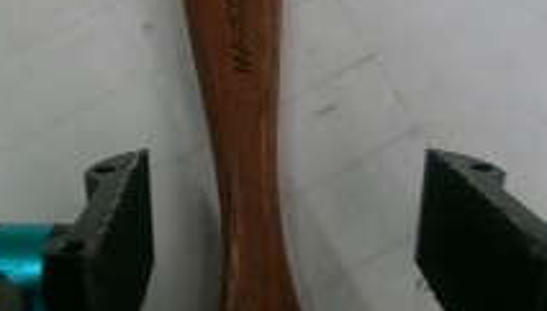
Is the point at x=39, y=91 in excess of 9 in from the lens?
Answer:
Nope.
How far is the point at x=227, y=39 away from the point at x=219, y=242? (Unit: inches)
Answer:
1.5 in.
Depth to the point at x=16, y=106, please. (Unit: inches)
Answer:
4.7 in.
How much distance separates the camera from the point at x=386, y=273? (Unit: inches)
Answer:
4.7 in.
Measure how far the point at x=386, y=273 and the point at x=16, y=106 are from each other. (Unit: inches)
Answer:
3.5 in.
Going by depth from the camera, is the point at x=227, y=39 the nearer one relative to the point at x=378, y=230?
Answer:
Yep.
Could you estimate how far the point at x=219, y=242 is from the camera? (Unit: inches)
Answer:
4.2 in.
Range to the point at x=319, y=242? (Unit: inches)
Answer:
4.8 in.
